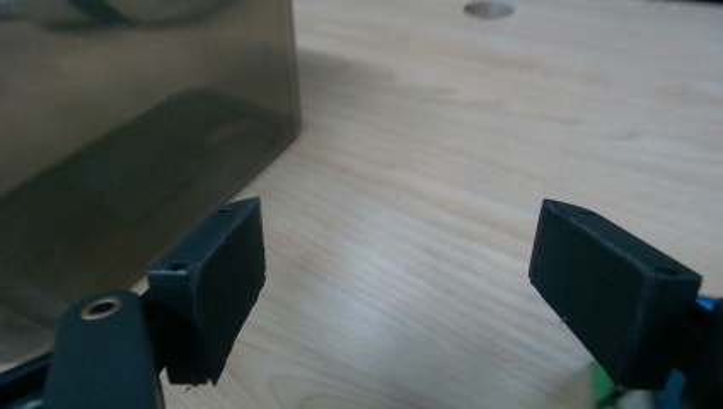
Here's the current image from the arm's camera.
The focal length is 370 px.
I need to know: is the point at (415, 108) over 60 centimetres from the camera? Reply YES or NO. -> NO
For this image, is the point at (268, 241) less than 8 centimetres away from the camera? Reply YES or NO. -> NO
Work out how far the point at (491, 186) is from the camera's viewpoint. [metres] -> Its depth is about 0.204 metres.
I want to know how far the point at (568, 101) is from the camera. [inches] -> Somewhere near 10.1 inches.
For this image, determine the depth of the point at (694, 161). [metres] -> 0.210 metres.
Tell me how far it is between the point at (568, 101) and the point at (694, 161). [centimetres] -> Best guess: 8.1 centimetres.
